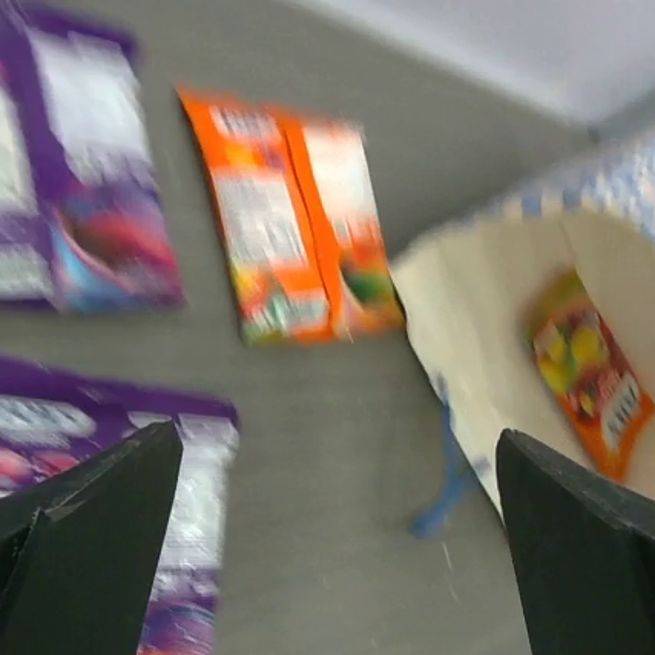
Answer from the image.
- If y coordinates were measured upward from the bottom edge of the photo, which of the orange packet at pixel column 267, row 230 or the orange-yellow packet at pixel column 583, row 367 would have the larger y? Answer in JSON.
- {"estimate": "the orange packet"}
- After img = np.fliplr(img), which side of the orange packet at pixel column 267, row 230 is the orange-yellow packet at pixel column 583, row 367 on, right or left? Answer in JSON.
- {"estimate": "left"}
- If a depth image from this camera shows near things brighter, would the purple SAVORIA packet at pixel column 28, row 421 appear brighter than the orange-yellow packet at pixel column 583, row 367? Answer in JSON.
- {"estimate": "yes"}
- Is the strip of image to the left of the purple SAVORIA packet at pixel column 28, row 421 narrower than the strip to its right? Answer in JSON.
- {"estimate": "yes"}
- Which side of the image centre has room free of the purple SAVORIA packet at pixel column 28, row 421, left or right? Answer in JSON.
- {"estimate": "right"}
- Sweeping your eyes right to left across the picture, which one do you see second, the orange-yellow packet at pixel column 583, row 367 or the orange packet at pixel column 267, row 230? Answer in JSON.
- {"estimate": "the orange packet"}
